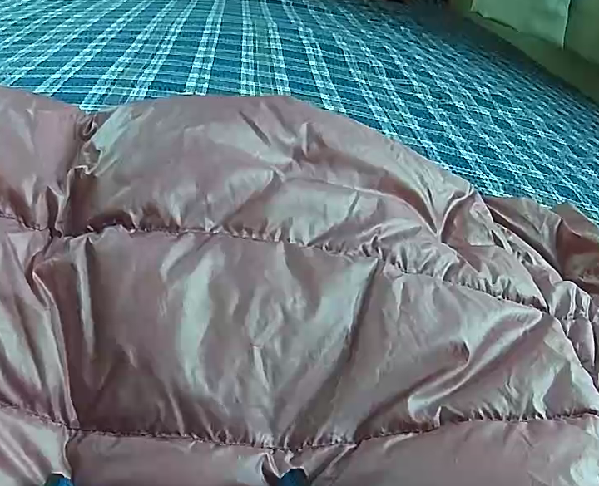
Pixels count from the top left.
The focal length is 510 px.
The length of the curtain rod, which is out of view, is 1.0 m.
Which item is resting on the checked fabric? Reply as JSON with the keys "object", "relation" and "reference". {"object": "puffy quilted item", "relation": "on", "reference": "plaid cloth"}
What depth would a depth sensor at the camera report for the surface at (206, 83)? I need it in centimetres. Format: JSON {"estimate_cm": 37.6}
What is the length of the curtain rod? 1.0 m
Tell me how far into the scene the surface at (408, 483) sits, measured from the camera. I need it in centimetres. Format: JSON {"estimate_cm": 11.1}
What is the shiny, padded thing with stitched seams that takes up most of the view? It looks like a puffer jacket
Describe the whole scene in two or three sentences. A shiny, puffy pink quilted item with stitched seams fills most of the view. Behind it is a flat surface covered in blue and white plaid cloth, and something pale greenish-yellow shows in the top right corner. Two small blue tips poke in at the bottom edge.
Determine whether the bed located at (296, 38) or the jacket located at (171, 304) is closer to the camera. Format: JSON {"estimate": "jacket"}
